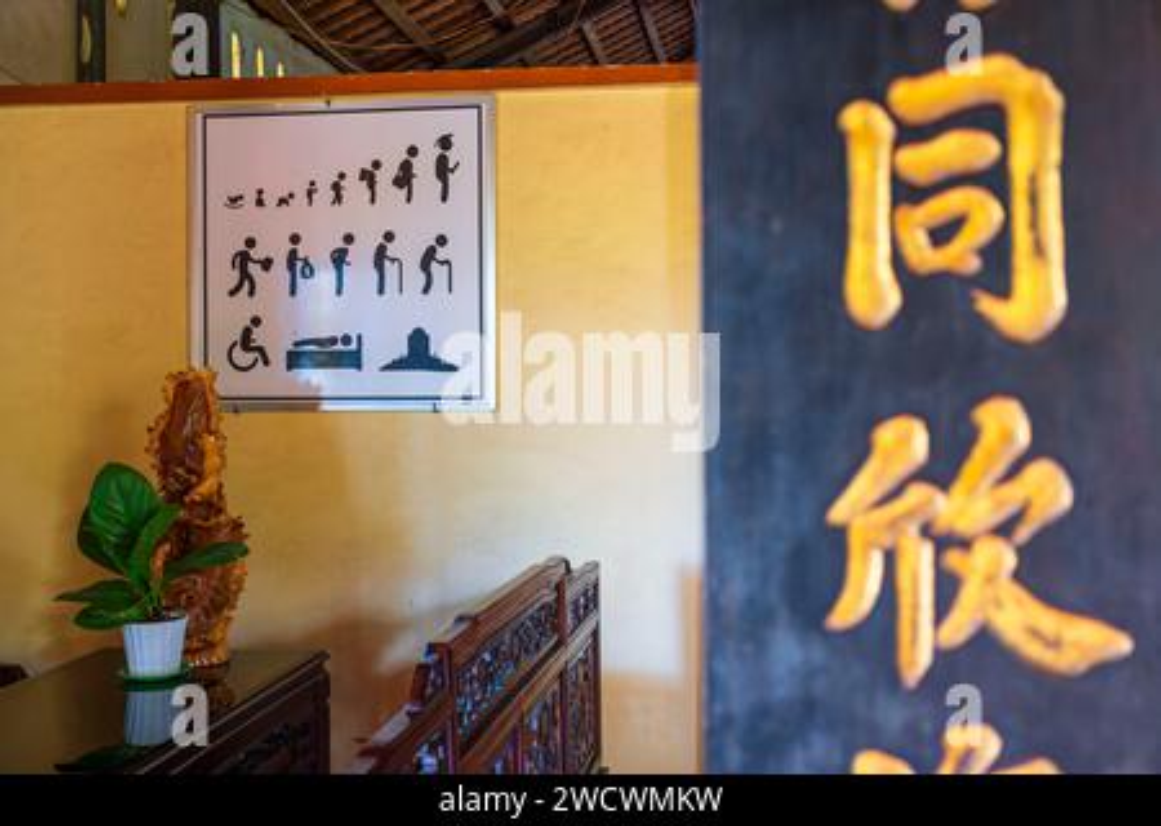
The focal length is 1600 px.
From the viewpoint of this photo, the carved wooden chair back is 273 cm away.
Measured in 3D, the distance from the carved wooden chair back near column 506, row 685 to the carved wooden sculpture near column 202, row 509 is 80 cm.
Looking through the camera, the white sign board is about 362 cm away.
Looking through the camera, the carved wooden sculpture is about 316 cm away.
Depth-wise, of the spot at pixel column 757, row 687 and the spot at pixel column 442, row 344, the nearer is the spot at pixel column 757, row 687.
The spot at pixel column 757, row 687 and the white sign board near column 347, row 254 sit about 186 cm from each other.
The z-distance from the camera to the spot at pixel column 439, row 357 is 359 cm.
